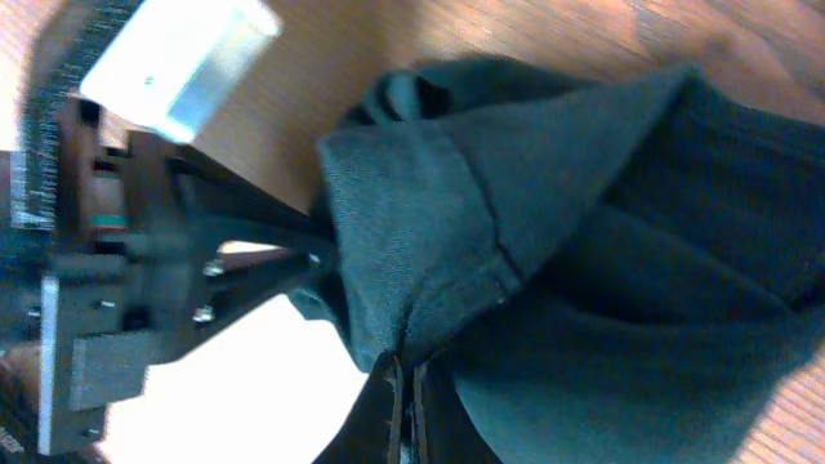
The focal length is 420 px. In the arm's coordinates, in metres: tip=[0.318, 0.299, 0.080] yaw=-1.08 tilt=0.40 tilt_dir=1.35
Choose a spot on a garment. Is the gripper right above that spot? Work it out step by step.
Garment: pixel (588, 311)
Spot straight below the gripper: (474, 278)
Gap right in the image ≈ 0.042 m
Gap up in the image ≈ 0.002 m
Image right, in the arm's axes = (cos(yaw), sin(yaw)) = (cos(-1.08), sin(-1.08)) = (0.471, -0.882)
Image up, in the arm's axes = (-sin(yaw), cos(yaw)) = (0.882, 0.471)
Move = gap right × image right + gap up × image up = 0.042 × (0.471, -0.882) + 0.002 × (0.882, 0.471) = (0.022, -0.036) m
New position = tip + move = (0.318, 0.299) + (0.022, -0.036) = (0.340, 0.263) m
Distance to move = √(0.022² + (-0.036)²) = 0.042 m
Lined up (within 0.02 m)? 0.042 ≥ 0.02, so no
